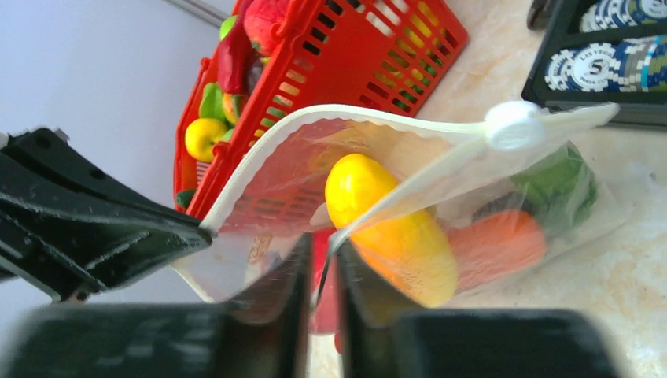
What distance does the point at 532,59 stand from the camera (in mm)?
374

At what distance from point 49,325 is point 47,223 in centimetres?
21.2

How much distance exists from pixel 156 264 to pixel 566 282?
32.7 cm

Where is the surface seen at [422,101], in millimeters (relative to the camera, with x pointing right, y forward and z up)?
(125, 476, 125)

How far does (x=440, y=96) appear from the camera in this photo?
46.7 centimetres

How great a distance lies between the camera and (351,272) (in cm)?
9.8

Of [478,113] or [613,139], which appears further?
[478,113]

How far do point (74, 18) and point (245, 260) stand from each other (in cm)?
75.2

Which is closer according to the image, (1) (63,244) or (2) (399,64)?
(1) (63,244)

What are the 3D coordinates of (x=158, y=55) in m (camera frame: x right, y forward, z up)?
(-0.398, 0.766, 0.308)

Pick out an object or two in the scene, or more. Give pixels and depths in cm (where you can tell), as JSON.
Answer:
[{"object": "yellow-orange fruit", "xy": [394, 228], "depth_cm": 18.3}, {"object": "white slider", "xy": [512, 127]}]

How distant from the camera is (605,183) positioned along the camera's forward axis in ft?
0.955

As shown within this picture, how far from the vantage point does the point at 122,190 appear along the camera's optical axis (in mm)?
205

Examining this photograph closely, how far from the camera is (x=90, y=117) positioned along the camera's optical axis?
2.244 ft

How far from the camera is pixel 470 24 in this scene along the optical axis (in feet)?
1.505

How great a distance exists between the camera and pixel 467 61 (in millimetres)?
447

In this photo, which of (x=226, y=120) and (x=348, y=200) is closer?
(x=348, y=200)

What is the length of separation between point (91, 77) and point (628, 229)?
2.896 ft
